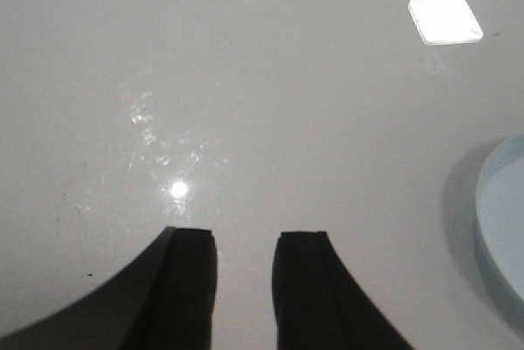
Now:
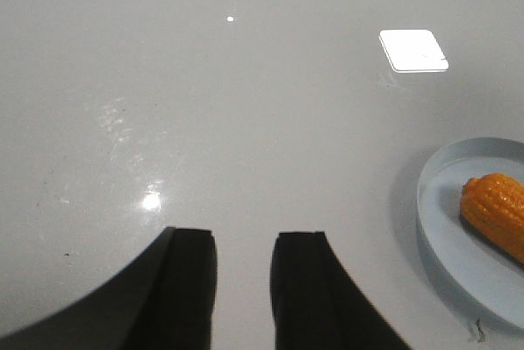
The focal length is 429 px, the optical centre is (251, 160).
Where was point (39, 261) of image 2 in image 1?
[60, 279]
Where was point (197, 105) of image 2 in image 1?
[224, 100]
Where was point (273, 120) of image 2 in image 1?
[307, 115]
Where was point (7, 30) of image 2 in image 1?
[22, 24]
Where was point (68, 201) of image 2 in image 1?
[88, 212]
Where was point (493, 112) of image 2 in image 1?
out of view
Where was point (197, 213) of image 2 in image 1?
[226, 222]
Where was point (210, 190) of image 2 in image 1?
[239, 196]
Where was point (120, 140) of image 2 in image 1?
[142, 142]
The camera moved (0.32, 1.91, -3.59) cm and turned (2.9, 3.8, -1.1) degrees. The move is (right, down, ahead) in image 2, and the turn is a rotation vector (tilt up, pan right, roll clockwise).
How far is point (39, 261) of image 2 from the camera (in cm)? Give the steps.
Same point in image 1: (60, 279)
Lens distortion: small
Without the rotation = (60, 279) rotated by (-2.9, -3.8, 1.1) degrees = (19, 303)
Shift in y = 303 − 261 = 42 px
Pixels from centre = 303 − 160 = 143 px
Depth = (focal length × move down − pixels from centre × move ahead) ÷ shift = (429 × 1.91 − 143 × (-3.59)) ÷ 42 = (819.39 − (-513.37)) ÷ 42 = 1332.76 ÷ 42 = 31.7 cm
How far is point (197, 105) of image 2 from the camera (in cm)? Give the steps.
Same point in image 1: (224, 100)
Lens distortion: small
Without the rotation = (224, 100) rotated by (-2.9, -3.8, 1.1) degrees = (196, 121)
Shift in y = 121 − 105 = 16 px
Pixels from centre = 121 − 160 = -39 px
Depth = (focal length × move down − pixels from centre × move ahead) ÷ shift = (429 × 1.91 − (-39) × (-3.59)) ÷ 16 = (819.39 − 140.01) ÷ 16 = 679.38 ÷ 16 = 42.5 cm
